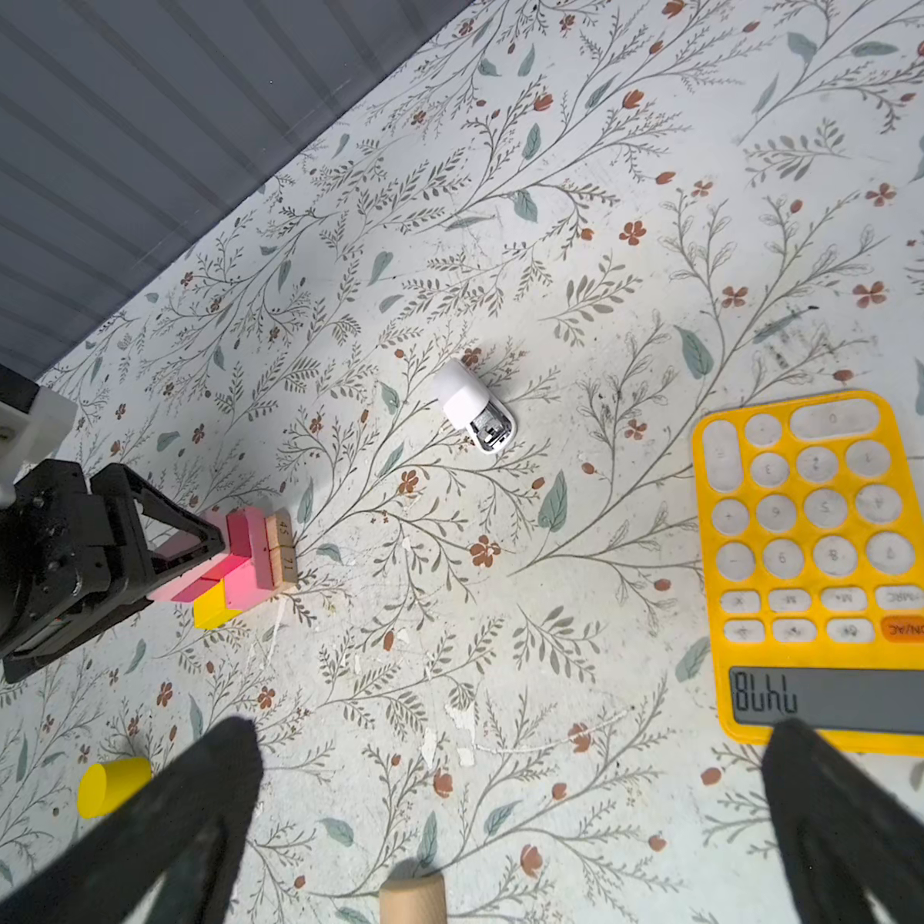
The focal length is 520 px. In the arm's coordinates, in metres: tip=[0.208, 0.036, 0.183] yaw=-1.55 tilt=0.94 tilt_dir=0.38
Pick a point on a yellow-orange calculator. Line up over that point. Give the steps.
Yellow-orange calculator: pixel (832, 560)
Going straight down, the gripper lands at: (671, 702)
Error right in the picture ≈ 0.075 m
Error up in the picture ≈ 0.052 m
Picture right, in the arm's axes = (cos(yaw), sin(yaw)) = (cos(-1.55), sin(-1.55)) = (0.021, -1.000)
Picture up, in the arm's axes = (-sin(yaw), cos(yaw)) = (1.000, 0.021)
Move = error right · picture right + error up · picture up = 0.075 · (0.021, -1.000) + 0.052 · (1.000, 0.021) = (0.054, -0.074) m
Goal = tip + move = (0.208, 0.036) + (0.054, -0.074) = (0.262, -0.038) m
Length of the move = √(0.054² + (-0.074)²) = 0.092 m
Lined up before moving (within 0.02 m)? 0.092 ≥ 0.02, so no
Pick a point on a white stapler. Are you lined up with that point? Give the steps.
White stapler: pixel (476, 409)
Going straight down, the gripper lands at: (671, 702)
Error right in the picture ≈ -0.083 m
Error up in the picture ≈ 0.141 m
Picture right, in the arm's axes = (cos(yaw), sin(yaw)) = (cos(-1.55), sin(-1.55)) = (0.021, -1.000)
Picture up, in the arm's axes = (-sin(yaw), cos(yaw)) = (1.000, 0.021)
Move = error right · picture right + error up · picture up = -0.083 · (0.021, -1.000) + 0.141 · (1.000, 0.021) = (0.139, 0.086) m
Goal = tip + move = (0.208, 0.036) + (0.139, 0.086) = (0.347, 0.122) m
Length of the move = √(0.139² + 0.086²) = 0.163 m
Lined up (within 0.02 m)? 0.163 ≥ 0.02, so no
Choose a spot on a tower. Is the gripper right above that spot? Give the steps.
Tower: pixel (247, 560)
Going straight down, the gripper lands at: (671, 702)
Error right in the picture ≈ -0.260 m
Error up in the picture ≈ 0.078 m
Picture right, in the arm's axes = (cos(yaw), sin(yaw)) = (cos(-1.55), sin(-1.55)) = (0.021, -1.000)
Picture up, in the arm's axes = (-sin(yaw), cos(yaw)) = (1.000, 0.021)
Move = error right · picture right + error up · picture up = -0.260 · (0.021, -1.000) + 0.078 · (1.000, 0.021) = (0.073, 0.262) m
Goal = tip + move = (0.208, 0.036) + (0.073, 0.262) = (0.281, 0.298) m
Length of the move = √(0.073² + 0.262²) = 0.272 m
Lined up (within 0.02 m)? 0.272 ≥ 0.02, so no
